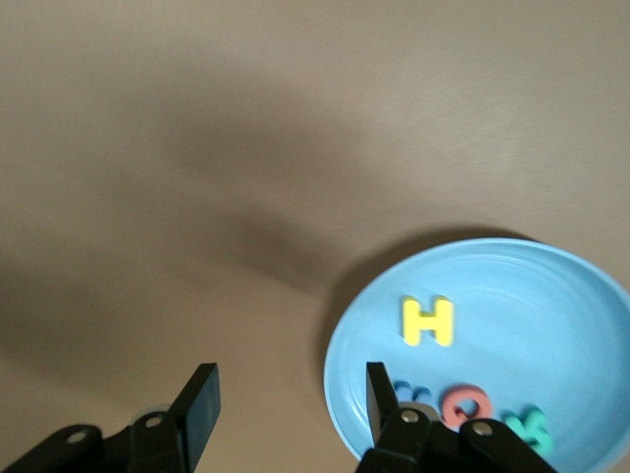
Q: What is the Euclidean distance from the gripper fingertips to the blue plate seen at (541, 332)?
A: 174 mm
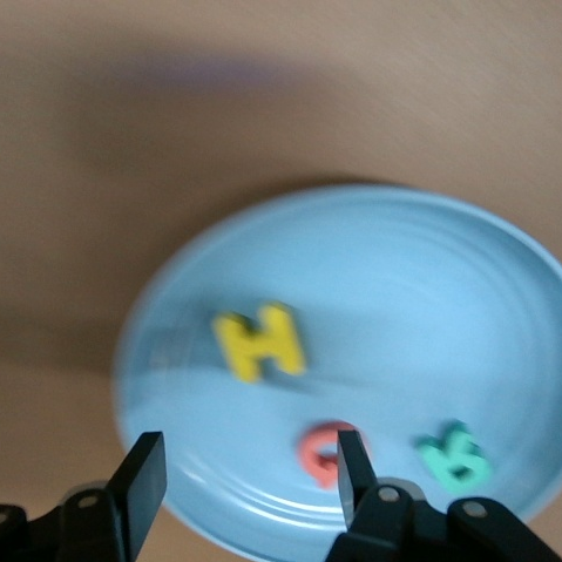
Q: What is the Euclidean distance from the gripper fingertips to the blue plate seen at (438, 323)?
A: 93 mm
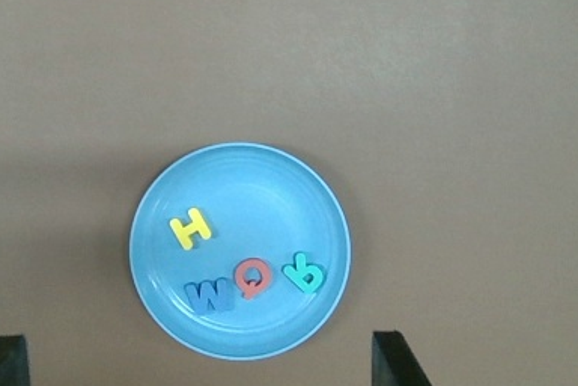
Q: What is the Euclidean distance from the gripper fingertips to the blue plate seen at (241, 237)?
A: 376 mm
